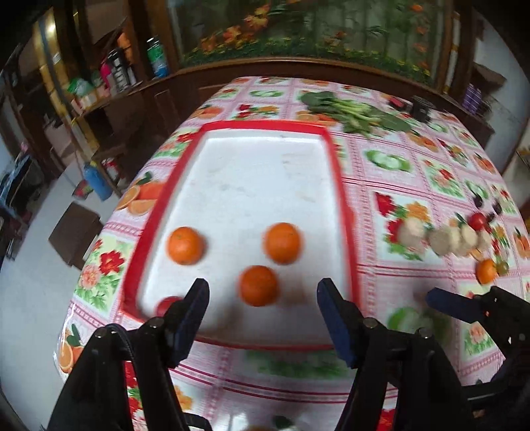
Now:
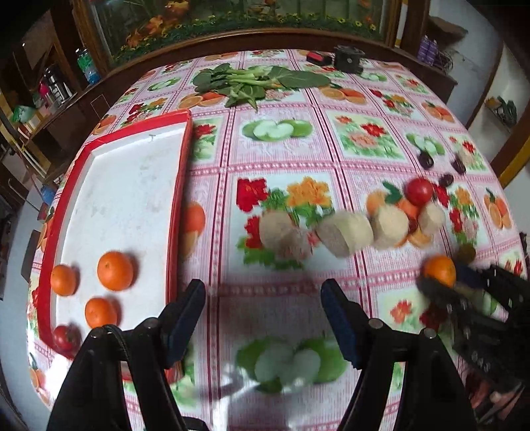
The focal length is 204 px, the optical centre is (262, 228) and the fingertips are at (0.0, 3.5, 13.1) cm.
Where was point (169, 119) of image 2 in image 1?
[302, 127]
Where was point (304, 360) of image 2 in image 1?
[426, 323]
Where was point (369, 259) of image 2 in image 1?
[453, 261]
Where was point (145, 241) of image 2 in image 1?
[305, 224]
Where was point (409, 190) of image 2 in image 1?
[471, 220]
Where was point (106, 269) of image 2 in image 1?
[283, 240]
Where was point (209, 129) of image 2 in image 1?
[335, 147]
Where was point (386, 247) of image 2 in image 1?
[460, 254]
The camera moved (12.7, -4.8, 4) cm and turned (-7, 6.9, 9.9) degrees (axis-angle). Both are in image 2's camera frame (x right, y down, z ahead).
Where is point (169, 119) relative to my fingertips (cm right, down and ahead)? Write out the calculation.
Match in image 1: (302, 127)
Lens distortion: too large to triangulate
Depth by eye ≈ 22.4 cm
Right of the camera ≈ -12.4 cm
Down from the camera ≈ -14.6 cm
From the fingertips = (right, down, depth) - fingertips = (-12.4, -14.6, 22.4) - (0.0, 3.5, 13.1) = (-12.4, -18.1, 9.3) cm
Would closing now pinch that exact spot? no
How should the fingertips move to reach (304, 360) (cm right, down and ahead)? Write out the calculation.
Match in image 1: (426, 323)
Lens distortion: significant, but it mostly cancels in the depth
With the camera's turn undone = (426, 323) rotated by (7, -6.9, -9.9) degrees = (394, 264)
Disparity in y = 264 - 360 = -96 px
Pixels from centre = 264 - 228 = 36 px
Depth = (focal length × move down - pixels from centre × move ahead) / disparity = (204 × (-4.8) - 36 × 4) / (-96) = (-979.2 - 144) / (-96) = -1123.2 / (-96) = 11.7 cm
Right of the camera ≈ 2.9 cm
Down from the camera ≈ 9.1 cm
From the fingertips = (right, down, depth) - fingertips = (2.9, 9.1, 11.7) - (0.0, 3.5, 13.1) = (2.9, 5.6, -1.4) cm
Would closing now pinch that exact spot? no
